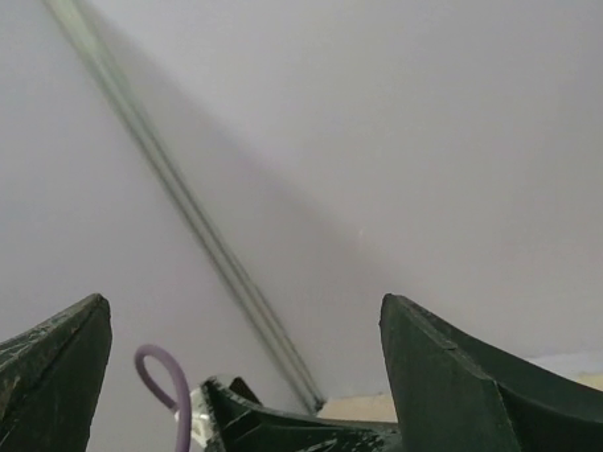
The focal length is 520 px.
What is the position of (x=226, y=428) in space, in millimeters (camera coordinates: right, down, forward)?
(-38, 103, 255)

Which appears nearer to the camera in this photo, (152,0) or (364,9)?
(364,9)

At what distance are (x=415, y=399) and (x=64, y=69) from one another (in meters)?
0.84

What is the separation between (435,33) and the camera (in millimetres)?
585

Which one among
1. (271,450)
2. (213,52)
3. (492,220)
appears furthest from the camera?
(213,52)

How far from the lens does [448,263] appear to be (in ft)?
2.29

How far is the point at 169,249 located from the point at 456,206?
0.45 metres

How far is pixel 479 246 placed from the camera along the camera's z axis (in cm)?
66.8

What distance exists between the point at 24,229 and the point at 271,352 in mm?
457

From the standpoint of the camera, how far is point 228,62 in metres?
0.73

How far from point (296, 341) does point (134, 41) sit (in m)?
0.57

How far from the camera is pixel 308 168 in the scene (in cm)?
74.6

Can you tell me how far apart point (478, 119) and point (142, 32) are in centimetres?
51.2

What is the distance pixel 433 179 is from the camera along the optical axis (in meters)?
0.66

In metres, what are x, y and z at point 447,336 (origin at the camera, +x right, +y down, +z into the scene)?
(0.032, 0.025, 0.117)

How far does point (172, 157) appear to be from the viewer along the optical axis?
86.8cm

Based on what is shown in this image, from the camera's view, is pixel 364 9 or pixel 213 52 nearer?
pixel 364 9

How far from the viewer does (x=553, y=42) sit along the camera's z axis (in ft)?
1.76

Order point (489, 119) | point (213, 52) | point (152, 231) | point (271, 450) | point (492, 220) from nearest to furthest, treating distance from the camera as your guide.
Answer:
point (271, 450)
point (489, 119)
point (492, 220)
point (213, 52)
point (152, 231)

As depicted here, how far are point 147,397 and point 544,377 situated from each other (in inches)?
28.36

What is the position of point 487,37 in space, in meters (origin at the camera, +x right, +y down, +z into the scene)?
(0.193, -0.196, 0.562)

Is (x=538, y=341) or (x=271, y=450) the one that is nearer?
(x=271, y=450)

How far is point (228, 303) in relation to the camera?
2.904ft
